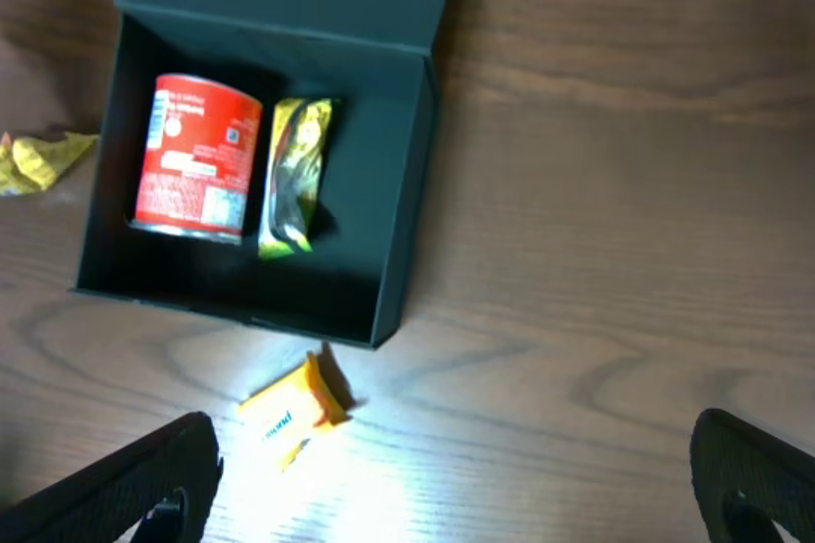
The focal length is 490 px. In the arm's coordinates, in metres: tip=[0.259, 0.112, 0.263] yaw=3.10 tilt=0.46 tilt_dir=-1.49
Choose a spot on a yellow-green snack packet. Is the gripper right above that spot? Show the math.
Yellow-green snack packet: at (302, 115)
Spot straight below the gripper: (469, 326)
Error right in the image ~ -0.115 m
Error up in the image ~ 0.145 m
Image right, in the arm's axes = (cos(yaw), sin(yaw)) = (cos(3.10), sin(3.10)) = (-0.999, 0.042)
Image up, in the arm's axes = (-sin(yaw), cos(yaw)) = (-0.042, -0.999)
Move = error right * image right + error up * image up = -0.115 * (-0.999, 0.042) + 0.145 * (-0.042, -0.999) = (0.109, -0.150) m
Goal = tip + move = (0.259, 0.112) + (0.109, -0.150) = (0.368, -0.038) m
Length of the move = sqrt(0.109**2 + (-0.150)**2) = 0.185 m
Lined up (within 0.02 m)? 0.185 >= 0.02, so no
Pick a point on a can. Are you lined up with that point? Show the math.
Can: at (204, 115)
Spot straight below the gripper: (469, 326)
Error right in the image ~ -0.170 m
Error up in the image ~ 0.137 m
Image right, in the arm's axes = (cos(yaw), sin(yaw)) = (cos(3.10), sin(3.10)) = (-0.999, 0.042)
Image up, in the arm's axes = (-sin(yaw), cos(yaw)) = (-0.042, -0.999)
Move = error right * image right + error up * image up = -0.170 * (-0.999, 0.042) + 0.137 * (-0.042, -0.999) = (0.164, -0.144) m
Goal = tip + move = (0.259, 0.112) + (0.164, -0.144) = (0.423, -0.032) m
Length of the move = sqrt(0.164**2 + (-0.144)**2) = 0.218 m
Lined up (within 0.02 m)? 0.218 >= 0.02, so no
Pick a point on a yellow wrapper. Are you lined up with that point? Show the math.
Yellow wrapper: at (26, 163)
Spot straight below the gripper: (469, 326)
Error right in the image ~ -0.324 m
Error up in the image ~ 0.116 m
Image right, in the arm's axes = (cos(yaw), sin(yaw)) = (cos(3.10), sin(3.10)) = (-0.999, 0.042)
Image up, in the arm's axes = (-sin(yaw), cos(yaw)) = (-0.042, -0.999)
Move = error right * image right + error up * image up = -0.324 * (-0.999, 0.042) + 0.116 * (-0.042, -0.999) = (0.319, -0.129) m
Goal = tip + move = (0.259, 0.112) + (0.319, -0.129) = (0.578, -0.017) m
Length of the move = sqrt(0.319**2 + (-0.129)**2) = 0.344 m
Lined up (within 0.02 m)? 0.344 >= 0.02, so no
